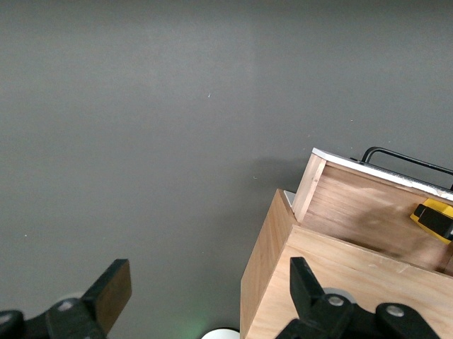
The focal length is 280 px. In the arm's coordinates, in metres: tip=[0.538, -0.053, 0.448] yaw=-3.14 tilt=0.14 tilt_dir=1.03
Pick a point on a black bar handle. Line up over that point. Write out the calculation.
Black bar handle: at (367, 155)
Going straight down, the gripper lands at: (238, 158)
Error right in the image ≈ 0.220 m
Error up in the image ≈ 0.026 m
Image right, in the arm's axes = (cos(yaw), sin(yaw)) = (cos(-3.14), sin(-3.14)) = (-1.000, -0.002)
Image up, in the arm's axes = (-sin(yaw), cos(yaw)) = (0.002, -1.000)
Move = error right · image right + error up · image up = 0.220 · (-1.000, -0.002) + 0.026 · (0.002, -1.000) = (-0.220, -0.026) m
Goal = tip + move = (0.538, -0.053) + (-0.220, -0.026) = (0.318, -0.079) m
Distance to move = √((-0.220)² + (-0.026)²) = 0.222 m
Lined up already (within 0.02 m)? 0.222 ≥ 0.02, so no
